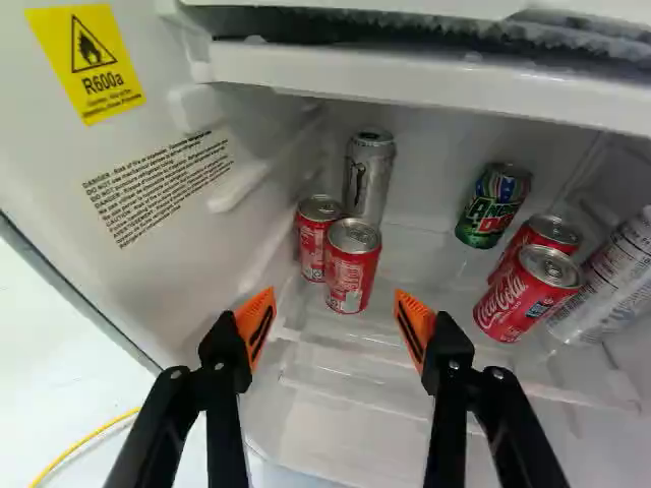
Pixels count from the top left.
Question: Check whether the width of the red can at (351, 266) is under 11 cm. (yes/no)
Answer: Yes.

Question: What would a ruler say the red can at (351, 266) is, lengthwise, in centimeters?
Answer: 11 cm.

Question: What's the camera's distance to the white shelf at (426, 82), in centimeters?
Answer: 10 cm.

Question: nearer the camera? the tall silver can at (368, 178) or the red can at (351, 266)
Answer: The red can.

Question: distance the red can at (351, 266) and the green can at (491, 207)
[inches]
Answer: 9 in.

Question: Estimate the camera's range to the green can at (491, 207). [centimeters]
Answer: 34 cm.

